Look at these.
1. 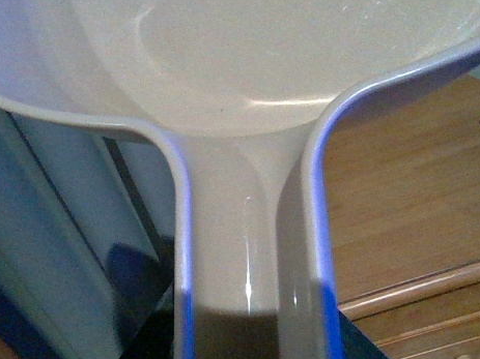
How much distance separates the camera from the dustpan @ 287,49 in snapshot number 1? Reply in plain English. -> Estimated at 16.8 cm.
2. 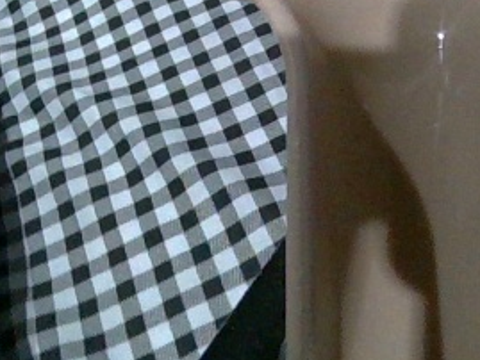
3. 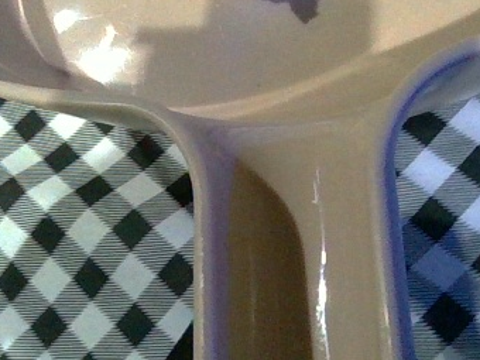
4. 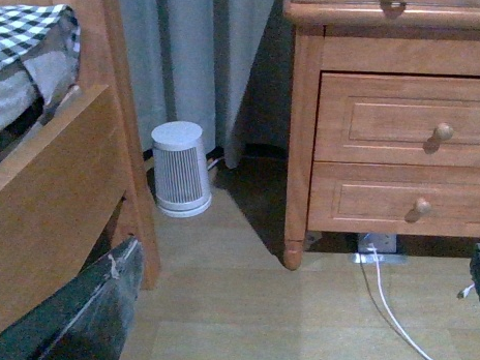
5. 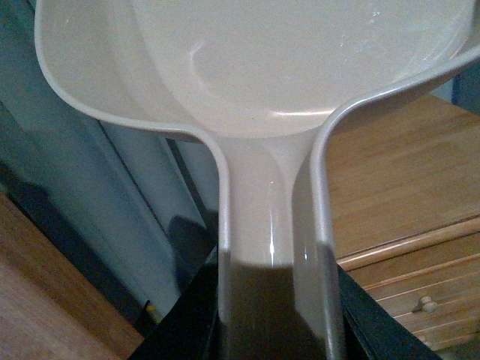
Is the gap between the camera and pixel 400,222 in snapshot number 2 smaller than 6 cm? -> no
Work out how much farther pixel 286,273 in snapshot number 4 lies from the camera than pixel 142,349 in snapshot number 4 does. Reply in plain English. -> Depth difference is 12.9 cm.
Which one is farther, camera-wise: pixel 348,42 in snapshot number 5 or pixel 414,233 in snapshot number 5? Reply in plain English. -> Pixel 414,233 in snapshot number 5 is the farther one.
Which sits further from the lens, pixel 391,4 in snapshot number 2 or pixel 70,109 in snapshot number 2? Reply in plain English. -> Pixel 70,109 in snapshot number 2 is more distant.
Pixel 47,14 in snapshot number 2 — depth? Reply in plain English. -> It's 49.8 cm away.
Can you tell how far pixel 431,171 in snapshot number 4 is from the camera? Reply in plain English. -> Roughly 65.9 cm.
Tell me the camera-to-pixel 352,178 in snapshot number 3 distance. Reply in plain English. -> I'd estimate 8.1 cm.
